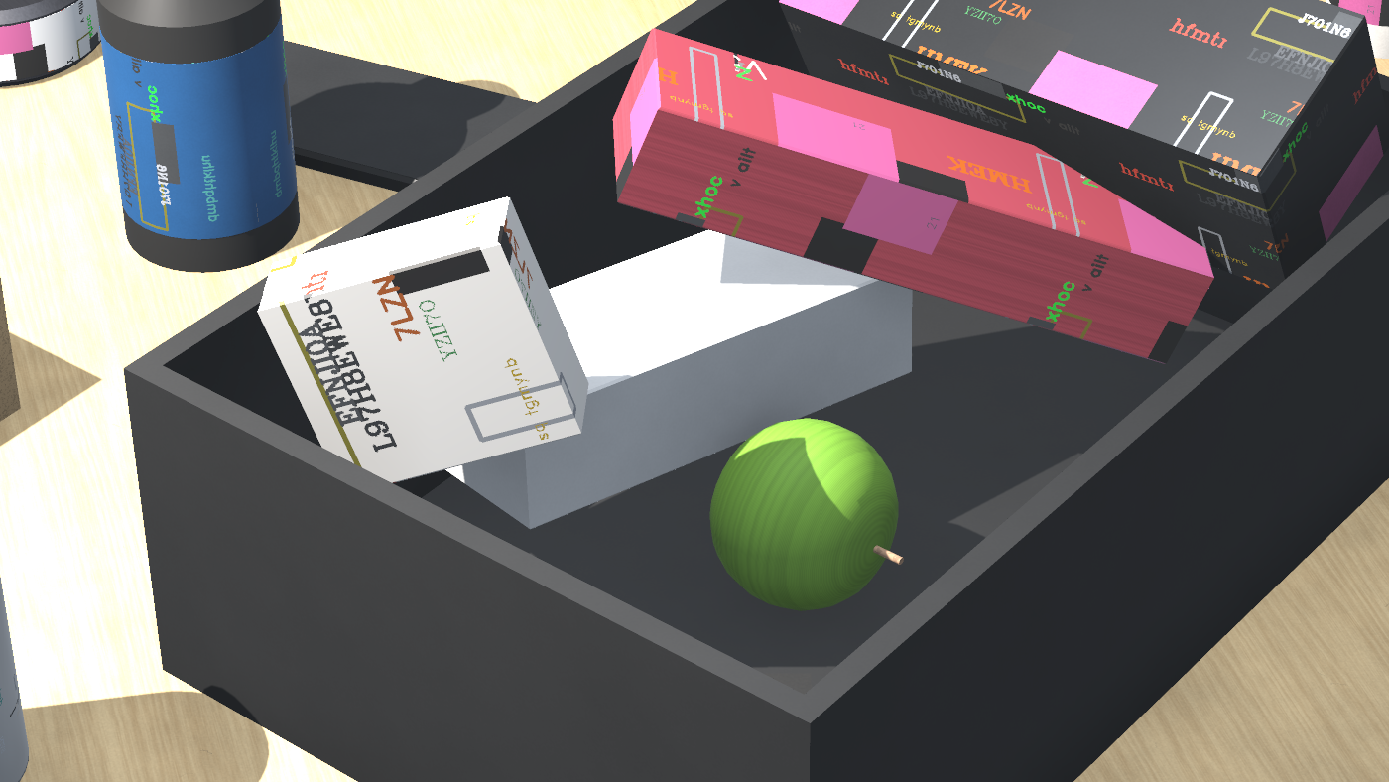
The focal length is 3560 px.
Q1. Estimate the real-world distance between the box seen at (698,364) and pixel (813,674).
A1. 4.2 in.

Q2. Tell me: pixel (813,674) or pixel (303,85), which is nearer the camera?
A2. Pixel (813,674).

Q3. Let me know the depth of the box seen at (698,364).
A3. 44.5 in.

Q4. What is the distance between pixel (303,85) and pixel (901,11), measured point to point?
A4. 12.5 in.

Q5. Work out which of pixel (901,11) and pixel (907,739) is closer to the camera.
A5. Pixel (907,739).

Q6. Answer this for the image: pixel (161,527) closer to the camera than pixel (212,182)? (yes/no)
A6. Yes.

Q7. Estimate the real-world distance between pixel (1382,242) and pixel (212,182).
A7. 17.0 in.

